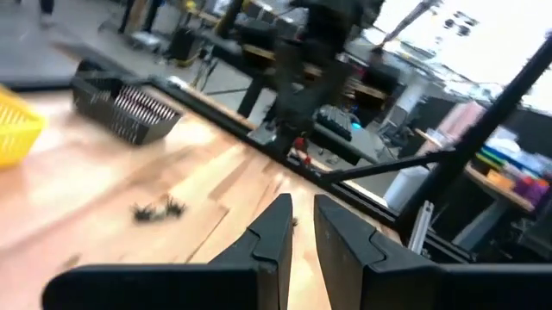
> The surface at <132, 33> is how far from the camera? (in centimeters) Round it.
403cm
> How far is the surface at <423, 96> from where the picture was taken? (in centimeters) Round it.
457cm
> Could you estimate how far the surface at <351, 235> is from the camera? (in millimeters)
71mm
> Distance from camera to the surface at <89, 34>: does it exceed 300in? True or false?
false
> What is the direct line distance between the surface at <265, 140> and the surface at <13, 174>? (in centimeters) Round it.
49cm
